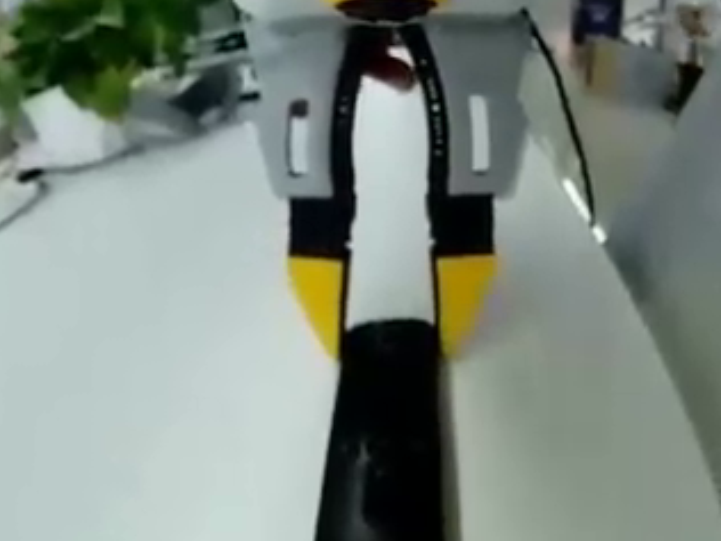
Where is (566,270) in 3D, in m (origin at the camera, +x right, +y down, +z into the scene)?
(0.113, -0.003, 0.251)

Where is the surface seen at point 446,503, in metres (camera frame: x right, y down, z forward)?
(0.027, 0.072, 0.138)

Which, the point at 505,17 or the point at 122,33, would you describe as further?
the point at 122,33

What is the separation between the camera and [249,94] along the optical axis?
2.743 feet

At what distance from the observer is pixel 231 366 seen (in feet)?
0.675

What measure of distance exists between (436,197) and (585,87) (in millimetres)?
4400

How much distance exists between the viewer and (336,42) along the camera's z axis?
0.146 meters

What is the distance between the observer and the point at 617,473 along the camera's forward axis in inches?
5.43

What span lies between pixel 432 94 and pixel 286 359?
0.124 meters

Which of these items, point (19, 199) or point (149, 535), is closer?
point (149, 535)

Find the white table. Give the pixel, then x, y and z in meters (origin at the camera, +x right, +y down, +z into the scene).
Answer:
(14,519), at (-0.141, 0.090, 0.138)

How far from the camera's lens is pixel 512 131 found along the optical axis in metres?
0.152

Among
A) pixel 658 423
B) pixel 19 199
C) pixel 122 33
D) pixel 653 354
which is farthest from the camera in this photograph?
pixel 19 199

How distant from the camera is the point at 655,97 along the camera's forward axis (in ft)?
11.105

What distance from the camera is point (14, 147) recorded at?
107.0cm

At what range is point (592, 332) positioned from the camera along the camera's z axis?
204 millimetres

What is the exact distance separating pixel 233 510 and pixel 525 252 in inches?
8.21

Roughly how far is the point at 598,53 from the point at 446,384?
437.8 cm
